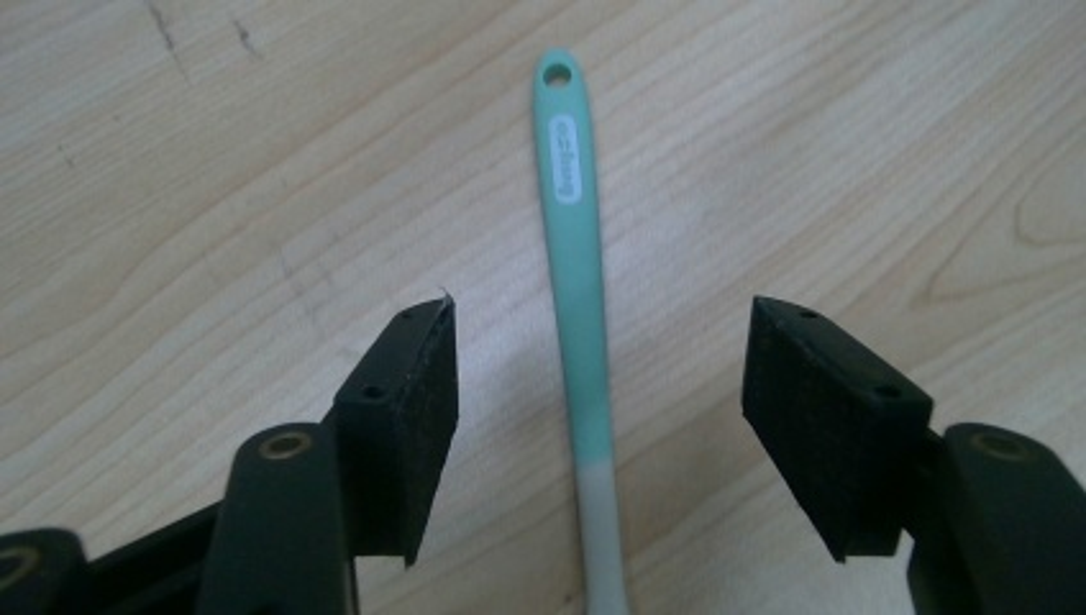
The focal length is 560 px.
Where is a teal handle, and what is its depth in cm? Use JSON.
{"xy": [564, 147], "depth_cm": 14.7}
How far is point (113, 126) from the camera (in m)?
0.164
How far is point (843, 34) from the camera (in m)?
0.151
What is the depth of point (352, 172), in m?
0.156
